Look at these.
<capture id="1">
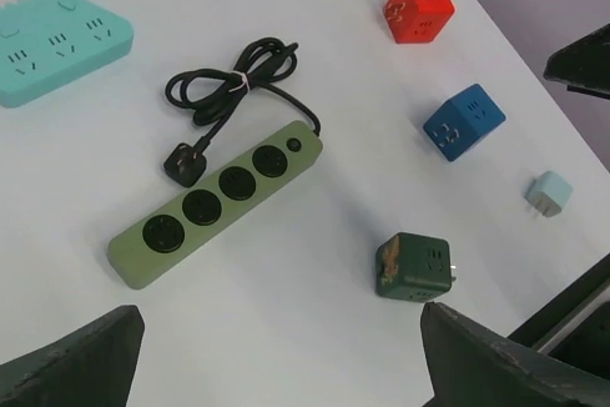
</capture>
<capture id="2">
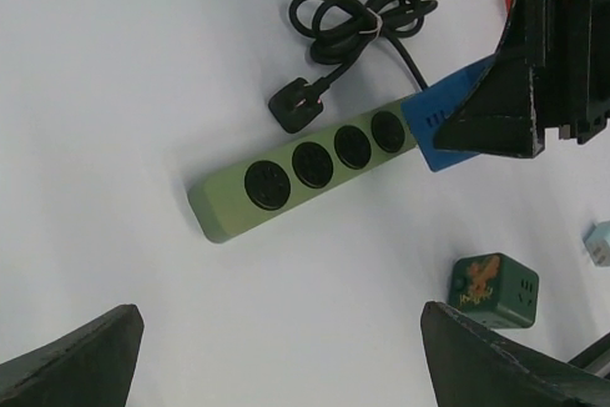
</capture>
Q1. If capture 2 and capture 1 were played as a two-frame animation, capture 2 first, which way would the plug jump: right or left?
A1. left

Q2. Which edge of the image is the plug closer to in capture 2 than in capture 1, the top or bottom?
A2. top

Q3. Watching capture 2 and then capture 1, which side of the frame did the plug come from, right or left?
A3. right

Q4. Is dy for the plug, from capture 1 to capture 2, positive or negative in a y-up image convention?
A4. positive

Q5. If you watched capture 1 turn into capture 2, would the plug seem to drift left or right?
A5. right

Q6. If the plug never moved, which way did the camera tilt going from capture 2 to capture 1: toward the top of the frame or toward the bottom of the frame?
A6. toward the top of the frame

